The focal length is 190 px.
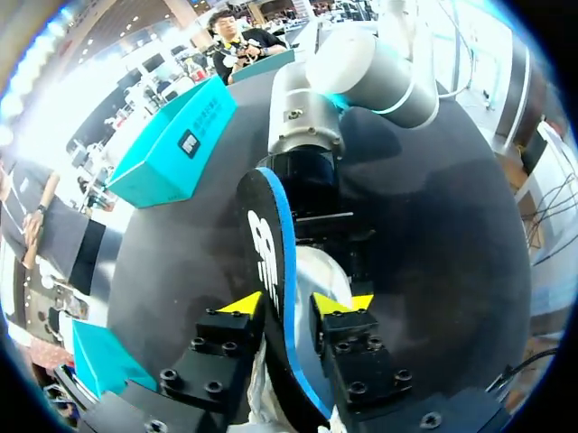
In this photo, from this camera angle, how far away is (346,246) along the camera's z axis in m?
0.174

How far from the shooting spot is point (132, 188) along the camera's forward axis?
355 mm

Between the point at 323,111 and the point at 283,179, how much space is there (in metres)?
0.132

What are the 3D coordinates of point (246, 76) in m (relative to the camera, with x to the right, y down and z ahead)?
(-0.210, -0.731, 0.746)

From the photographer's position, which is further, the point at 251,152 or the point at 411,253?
the point at 251,152

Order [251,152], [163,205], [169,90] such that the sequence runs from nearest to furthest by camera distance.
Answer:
[251,152]
[163,205]
[169,90]

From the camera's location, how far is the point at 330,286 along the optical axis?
0.399 ft

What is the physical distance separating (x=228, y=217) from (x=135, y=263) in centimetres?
31.8

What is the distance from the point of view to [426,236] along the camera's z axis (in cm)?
19.5

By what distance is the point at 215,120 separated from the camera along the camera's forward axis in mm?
434

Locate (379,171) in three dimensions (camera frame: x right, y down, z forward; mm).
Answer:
(139, -74, 259)

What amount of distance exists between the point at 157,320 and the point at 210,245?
0.650 feet

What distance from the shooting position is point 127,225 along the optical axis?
18.24 inches

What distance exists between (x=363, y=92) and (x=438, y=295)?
25.0 cm

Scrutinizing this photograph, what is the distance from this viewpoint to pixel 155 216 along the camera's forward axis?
1.345 feet

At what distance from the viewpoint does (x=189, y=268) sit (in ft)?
0.971

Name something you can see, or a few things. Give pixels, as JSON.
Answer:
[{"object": "insole", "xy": [266, 244]}]

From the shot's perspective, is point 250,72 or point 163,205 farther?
point 250,72
